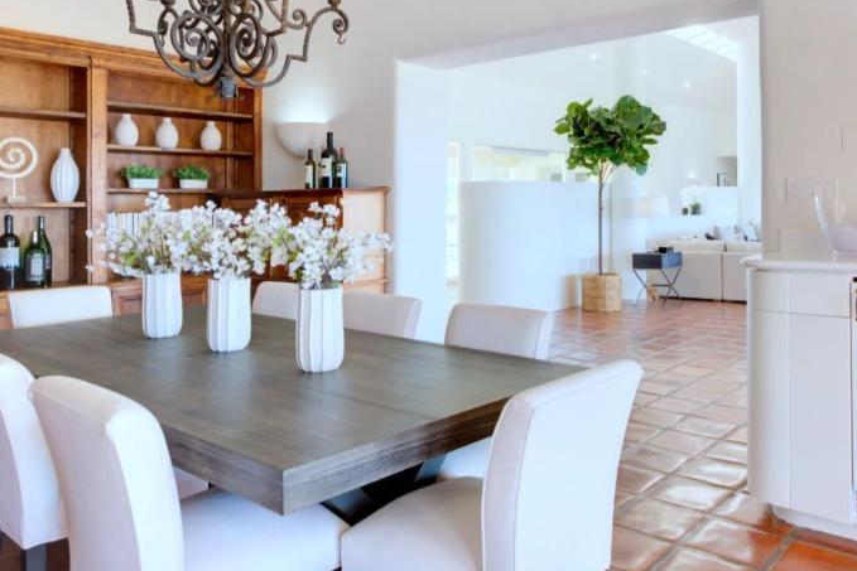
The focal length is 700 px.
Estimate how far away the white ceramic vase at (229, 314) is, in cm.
237.1
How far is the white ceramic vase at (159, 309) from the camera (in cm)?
264.1
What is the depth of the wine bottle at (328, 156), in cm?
472.7
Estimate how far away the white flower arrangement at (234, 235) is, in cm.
229.5
